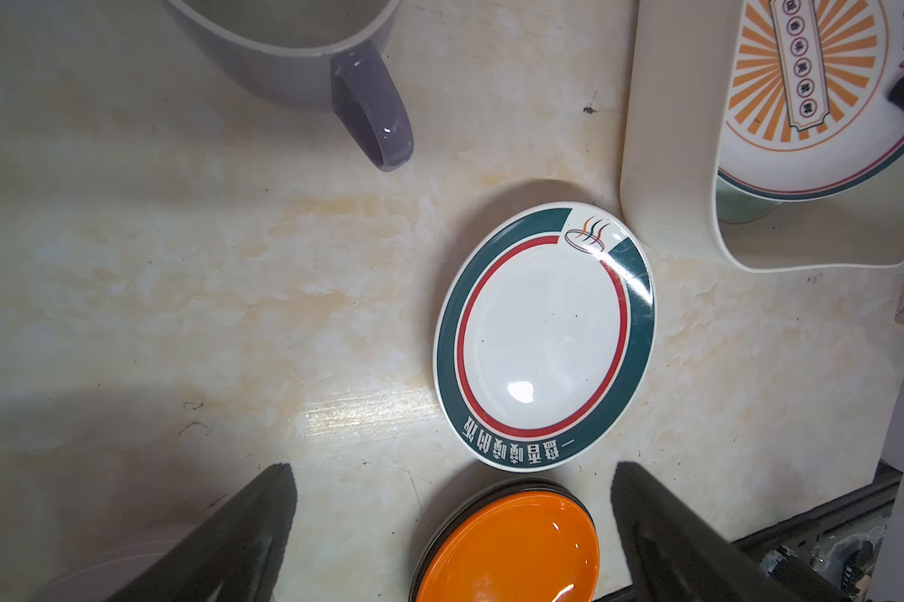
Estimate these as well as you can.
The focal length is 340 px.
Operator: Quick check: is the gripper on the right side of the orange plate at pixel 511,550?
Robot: No
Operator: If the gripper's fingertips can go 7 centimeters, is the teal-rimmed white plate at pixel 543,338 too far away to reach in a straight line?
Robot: Yes
